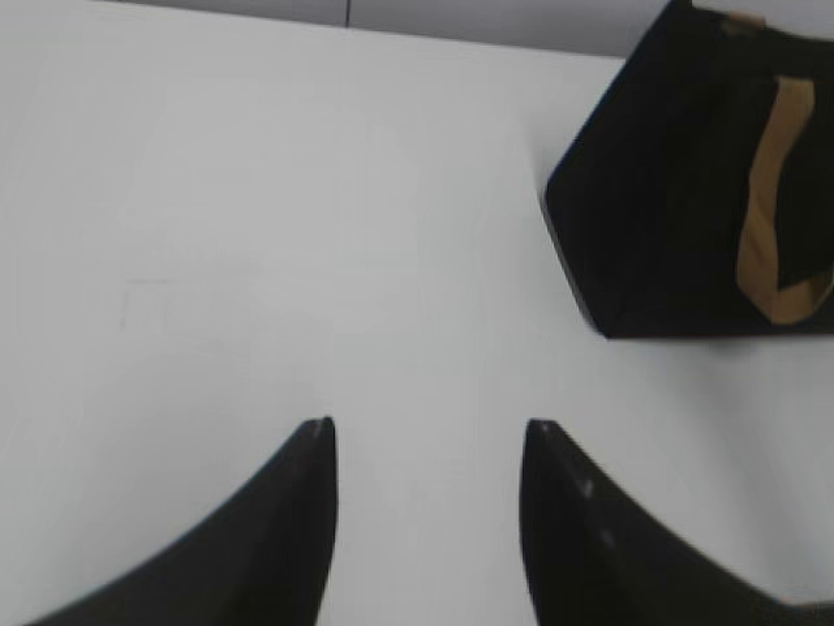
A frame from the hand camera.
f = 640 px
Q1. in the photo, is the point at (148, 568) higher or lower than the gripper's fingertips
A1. Lower

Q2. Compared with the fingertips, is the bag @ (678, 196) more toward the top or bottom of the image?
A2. Top

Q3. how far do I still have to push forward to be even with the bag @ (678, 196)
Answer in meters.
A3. 0.238 m

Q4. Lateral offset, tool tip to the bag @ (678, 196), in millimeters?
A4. Right by 133 mm

